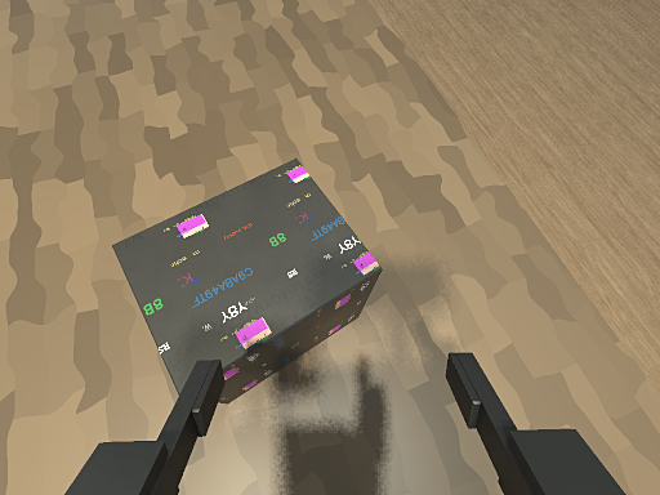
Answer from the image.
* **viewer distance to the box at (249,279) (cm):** 17.3
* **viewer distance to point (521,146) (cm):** 118.9
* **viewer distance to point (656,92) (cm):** 135.5
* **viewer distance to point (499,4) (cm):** 156.5
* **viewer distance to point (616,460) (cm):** 23.5
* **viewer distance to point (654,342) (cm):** 90.8
